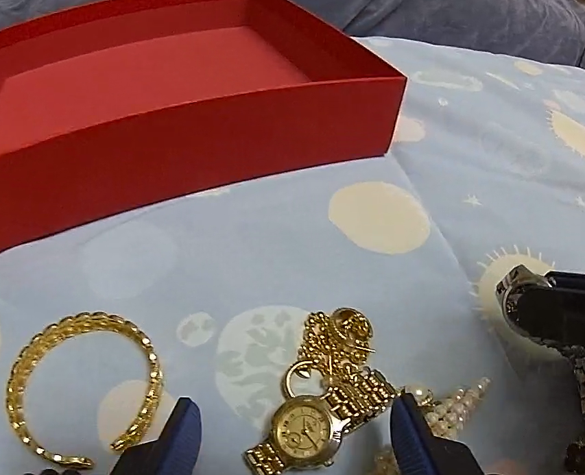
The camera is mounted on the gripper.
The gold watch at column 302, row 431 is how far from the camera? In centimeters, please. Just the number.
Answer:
11.7
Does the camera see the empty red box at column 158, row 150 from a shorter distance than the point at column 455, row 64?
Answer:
Yes
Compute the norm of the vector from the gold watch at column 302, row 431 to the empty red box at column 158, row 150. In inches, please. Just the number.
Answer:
5.0
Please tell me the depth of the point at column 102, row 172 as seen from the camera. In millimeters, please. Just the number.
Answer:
168
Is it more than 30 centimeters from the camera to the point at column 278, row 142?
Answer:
No
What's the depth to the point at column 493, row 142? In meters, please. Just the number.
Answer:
0.261
